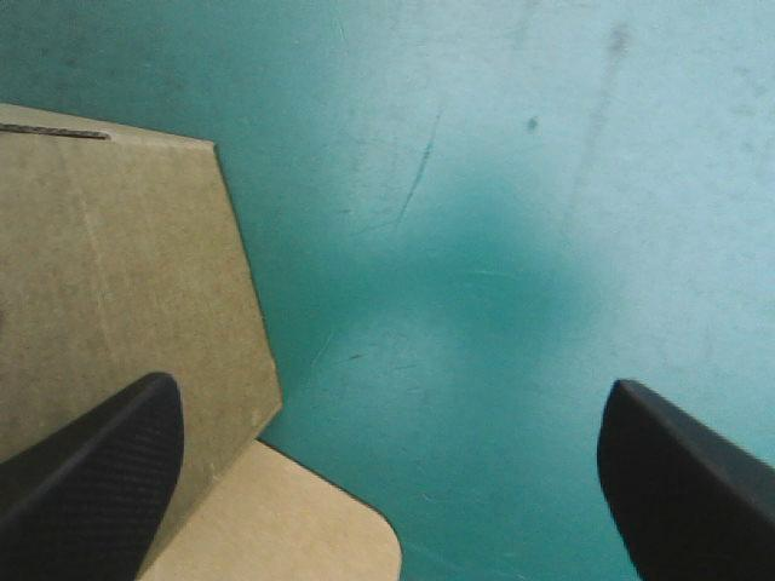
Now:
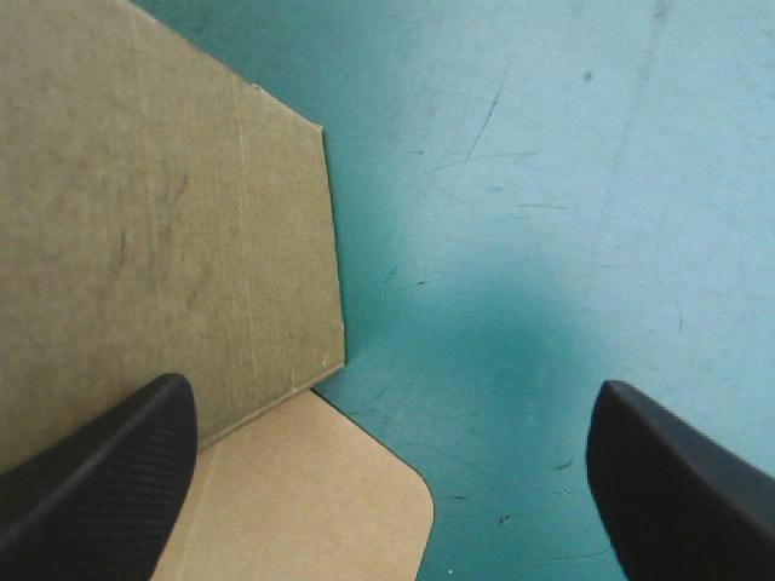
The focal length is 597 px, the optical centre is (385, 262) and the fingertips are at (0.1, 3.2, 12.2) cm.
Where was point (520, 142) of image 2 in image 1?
[457, 199]
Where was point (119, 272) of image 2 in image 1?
out of view
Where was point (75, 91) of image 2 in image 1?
out of view
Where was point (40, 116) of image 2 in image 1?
out of view
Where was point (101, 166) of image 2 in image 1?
out of view
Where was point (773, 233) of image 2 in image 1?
[743, 304]
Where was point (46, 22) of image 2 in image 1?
out of view
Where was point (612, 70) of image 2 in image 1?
[560, 116]
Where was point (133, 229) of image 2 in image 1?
out of view
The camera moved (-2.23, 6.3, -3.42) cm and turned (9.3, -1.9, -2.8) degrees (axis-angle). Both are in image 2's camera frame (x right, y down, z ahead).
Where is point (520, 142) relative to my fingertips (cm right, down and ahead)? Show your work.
In image 1: (457, 199)
Lens distortion: small
Without the rotation = (457, 199) rotated by (-9.3, 1.9, 2.8) degrees = (478, 300)
Shift in y = 300 − 142 = 158 px
Pixels from centre = 300 − 262 = 38 px
Depth = (focal length × move down − pixels from centre × move ahead) / shift = (597 × 6.3 − 38 × (-3.42)) / 158 = (3761.1 − (-129.96)) / 158 = 3891.06 / 158 = 24.6 cm
Right of the camera = (x − centre x) × depth / focal length = (520 − 385) × 24.6 / 597 = 5.6 cm
Down from the camera = (y − centre y) × depth / focal length = (142 − 262) × 24.6 / 597 = -4.9 cm
From the fingertips = (right, down, depth) − fingertips = (5.6, -4.9, 24.6) − (0.1, 3.2, 12.2) = (5.5, -8.1, 12.4) cm
Between the fingers? no
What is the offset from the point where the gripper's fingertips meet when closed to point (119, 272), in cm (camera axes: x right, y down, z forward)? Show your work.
In image 1: out of view, so can't triangulate
Depth by eye ≈ 11.9 cm
Right of the camera = (x − centre x) × depth / focal length = (119 − 385) × 11.9 / 597 = -5.3 cm
Down from the camera = (y − centre y) × depth / focal length = (272 − 262) × 11.9 / 597 = 0.2 cm
From the fingertips = (right, down, depth) − fingertips = (-5.3, 0.2, 11.9) − (0.1, 3.2, 12.2) = (-5.4, -3.0, -0.3) cm
Between the fingers? no
